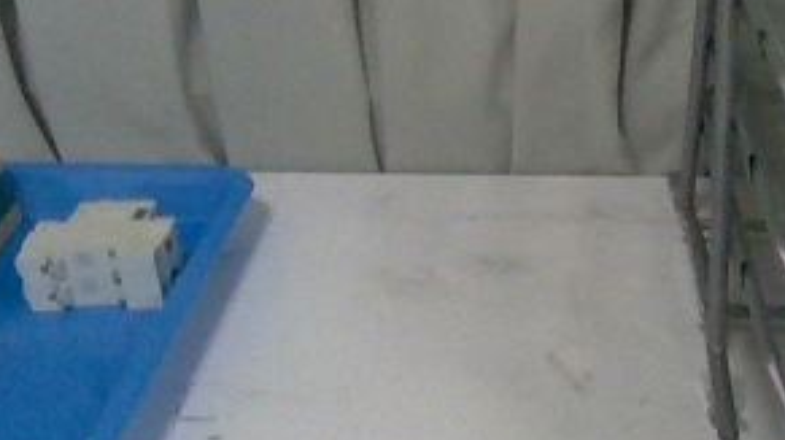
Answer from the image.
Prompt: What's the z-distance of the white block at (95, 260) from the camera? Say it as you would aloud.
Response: Fifty-eight centimetres.

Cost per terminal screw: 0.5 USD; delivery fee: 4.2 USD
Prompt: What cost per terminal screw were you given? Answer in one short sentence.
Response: The cost per terminal screw is 0.5 USD.

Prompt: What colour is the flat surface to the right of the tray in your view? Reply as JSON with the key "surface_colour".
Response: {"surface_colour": "white"}

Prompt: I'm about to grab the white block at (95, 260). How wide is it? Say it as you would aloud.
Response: Eight centimetres.

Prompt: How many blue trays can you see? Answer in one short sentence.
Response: I can see one blue tray.

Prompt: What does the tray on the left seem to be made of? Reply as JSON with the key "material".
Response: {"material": "plastic"}

